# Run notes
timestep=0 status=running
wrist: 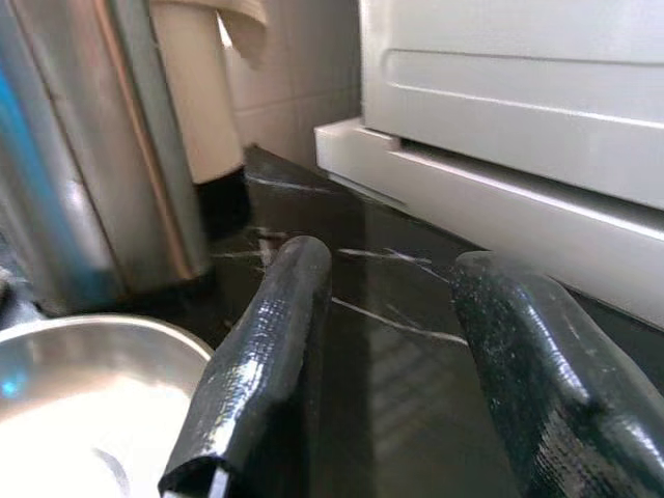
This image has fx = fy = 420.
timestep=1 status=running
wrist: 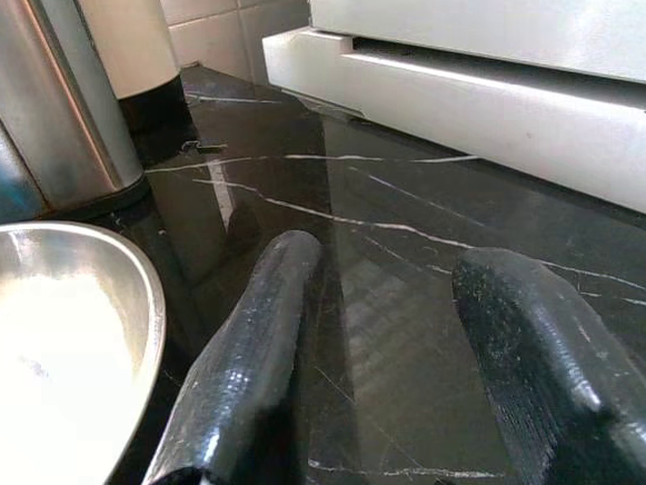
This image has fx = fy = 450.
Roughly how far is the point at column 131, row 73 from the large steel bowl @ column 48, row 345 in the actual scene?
~244 millimeters.

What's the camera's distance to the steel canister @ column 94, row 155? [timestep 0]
~227 millimeters.

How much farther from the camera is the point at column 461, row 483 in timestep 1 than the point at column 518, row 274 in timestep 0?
46 millimeters.

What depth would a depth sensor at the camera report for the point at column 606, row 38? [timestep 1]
~232 millimeters.

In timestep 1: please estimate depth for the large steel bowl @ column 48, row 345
~176 millimeters.

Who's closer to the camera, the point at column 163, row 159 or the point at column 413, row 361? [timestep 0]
The point at column 413, row 361.

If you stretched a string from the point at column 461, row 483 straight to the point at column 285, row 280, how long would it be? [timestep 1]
~89 millimeters.

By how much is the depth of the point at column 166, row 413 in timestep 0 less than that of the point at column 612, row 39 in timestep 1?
50 millimeters.

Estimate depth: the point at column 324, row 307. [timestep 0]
~76 millimeters.

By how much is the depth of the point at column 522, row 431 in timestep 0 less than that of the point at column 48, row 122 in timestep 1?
172 millimeters.

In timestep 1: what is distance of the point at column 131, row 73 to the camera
~346 millimeters.

